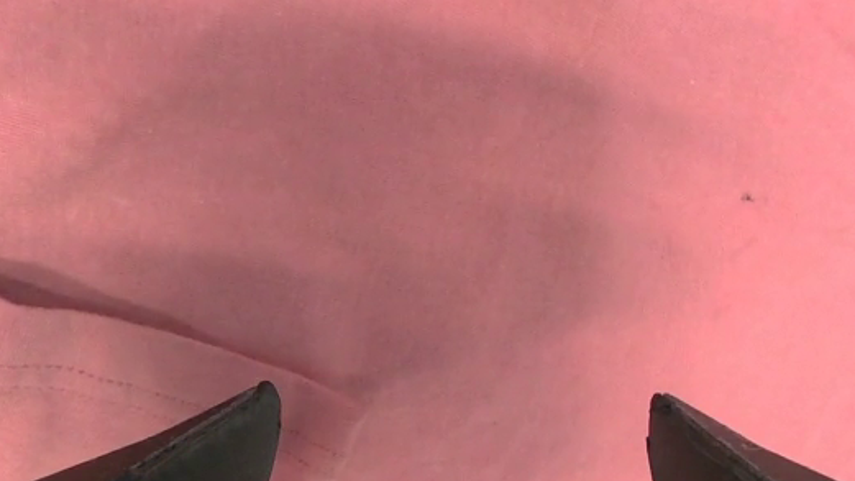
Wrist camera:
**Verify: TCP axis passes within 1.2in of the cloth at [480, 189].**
yep

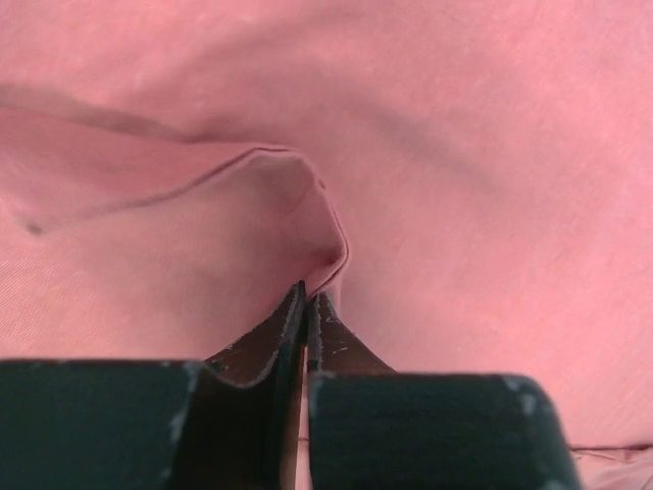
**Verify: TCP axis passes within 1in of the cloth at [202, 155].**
nope

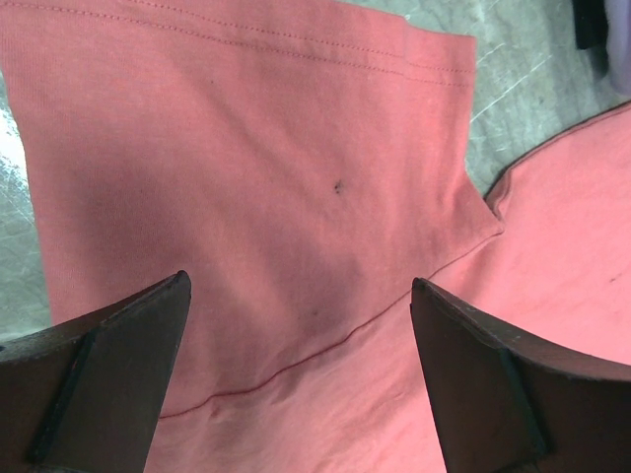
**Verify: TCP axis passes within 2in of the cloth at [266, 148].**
yep

